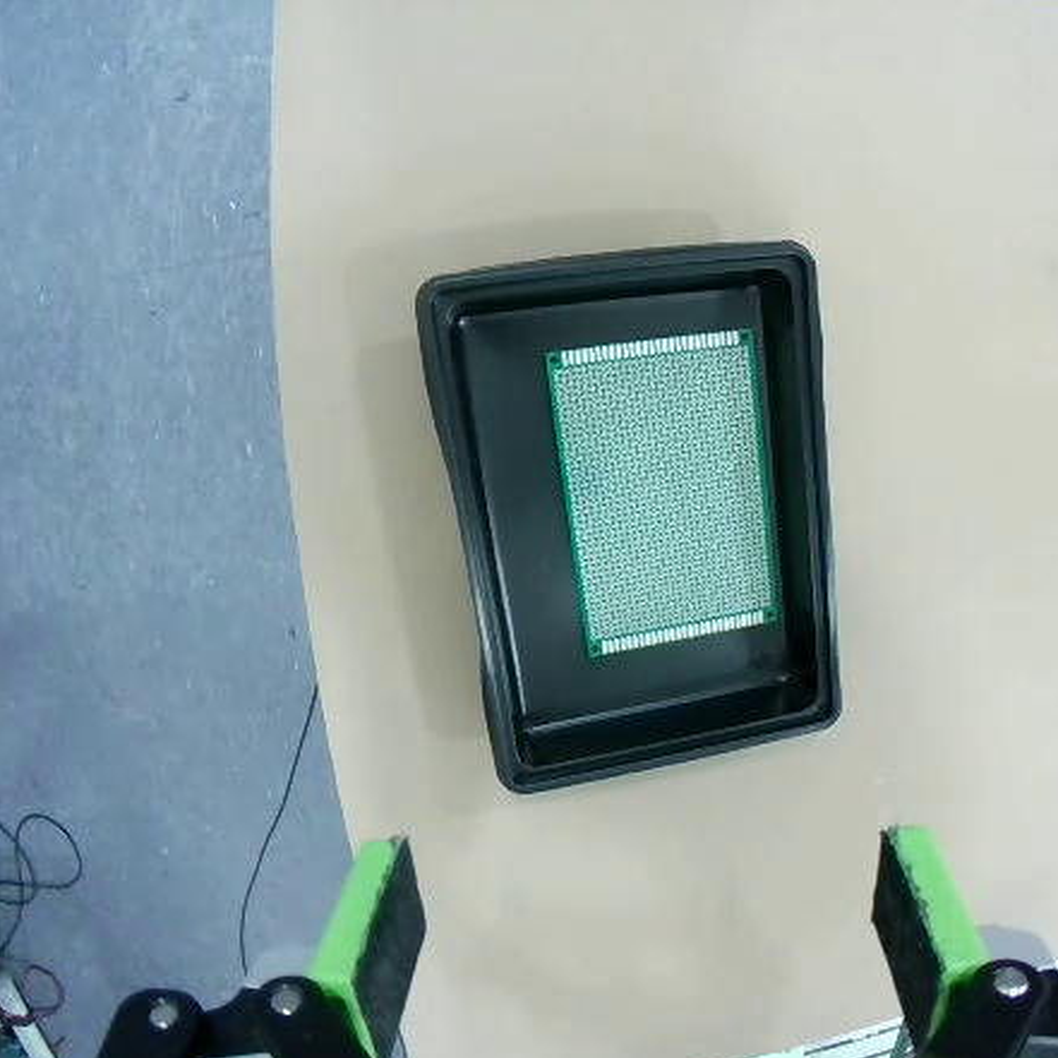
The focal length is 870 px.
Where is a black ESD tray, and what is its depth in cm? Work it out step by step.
Location: (576, 716)
Edges: (464, 536), (825, 486)
Span in pixels = √((825 - 464)² + (536 - 486)²) = 364 px
True span ≈ 13.1 cm
Distance from the camera = focal length · true span / span in pixels = 870 · 13.1 / 364 = 31.3 cm
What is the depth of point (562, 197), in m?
0.294
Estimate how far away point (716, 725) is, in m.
0.341
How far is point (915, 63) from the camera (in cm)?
30.9
